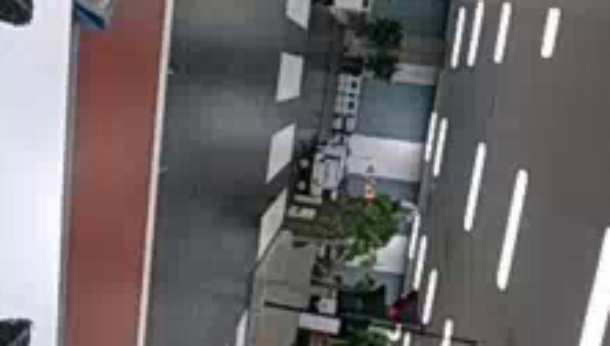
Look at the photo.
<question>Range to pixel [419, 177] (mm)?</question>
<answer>13080</answer>
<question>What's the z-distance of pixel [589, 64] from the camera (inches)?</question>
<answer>191.8</answer>
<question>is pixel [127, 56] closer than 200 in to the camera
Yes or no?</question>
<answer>yes</answer>
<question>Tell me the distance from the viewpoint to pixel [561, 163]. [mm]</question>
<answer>5150</answer>
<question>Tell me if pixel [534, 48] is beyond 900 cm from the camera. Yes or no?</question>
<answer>no</answer>
